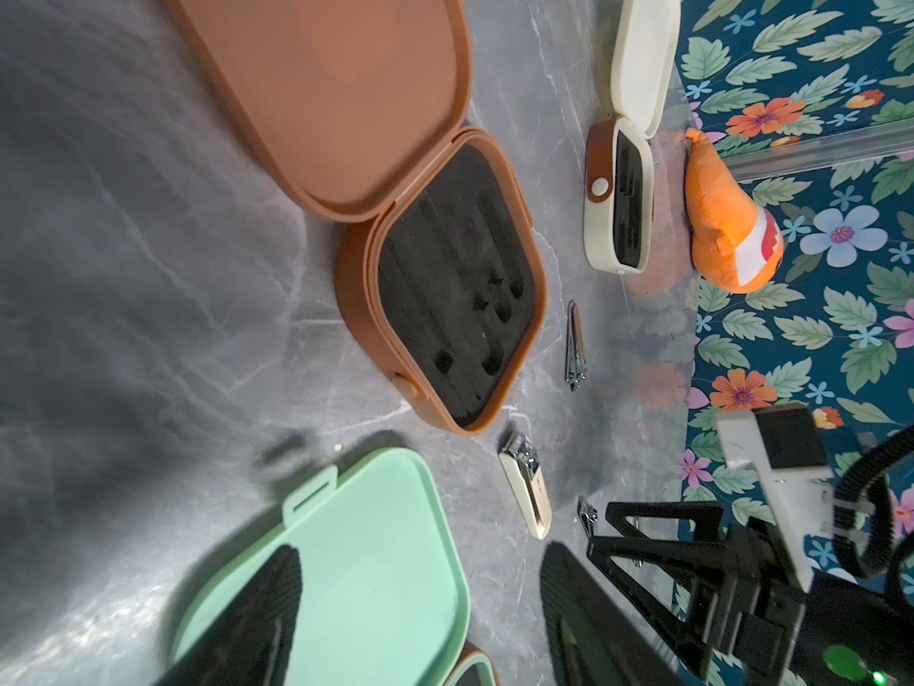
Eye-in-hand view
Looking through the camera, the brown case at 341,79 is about 11.8 cm away.
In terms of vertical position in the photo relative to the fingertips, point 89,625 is further down.
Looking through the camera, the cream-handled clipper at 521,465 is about 22.6 cm away.
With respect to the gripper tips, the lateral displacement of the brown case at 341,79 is 2.7 cm left.
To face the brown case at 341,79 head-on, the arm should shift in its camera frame up.
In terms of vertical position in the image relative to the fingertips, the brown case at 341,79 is further up.
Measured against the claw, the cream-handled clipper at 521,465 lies right.
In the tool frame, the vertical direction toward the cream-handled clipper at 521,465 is down.
